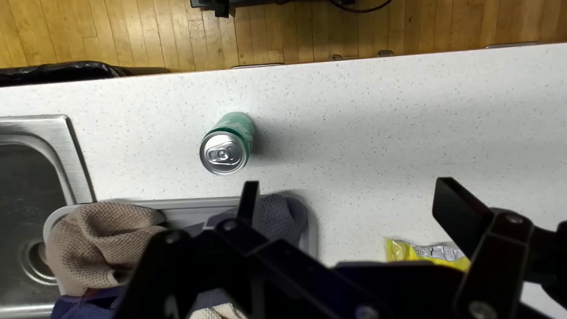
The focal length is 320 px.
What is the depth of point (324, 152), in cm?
47.7
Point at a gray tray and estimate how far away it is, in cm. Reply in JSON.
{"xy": [186, 212], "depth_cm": 49.7}
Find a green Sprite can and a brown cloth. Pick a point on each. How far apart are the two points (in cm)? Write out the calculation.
Green Sprite can: at (225, 149), depth ≈ 36.5 cm
Brown cloth: at (99, 237), depth ≈ 42.2 cm
Difference in the image plane ≈ 20.8 cm
Depth difference = 42.2 - 36.5 = 5.7 cm
Straight-line distance = √(difference in the image plane² + depth difference²) = √(20.8² + 5.7²) = 21.6 cm
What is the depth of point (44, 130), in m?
0.459
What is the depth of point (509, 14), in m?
1.270
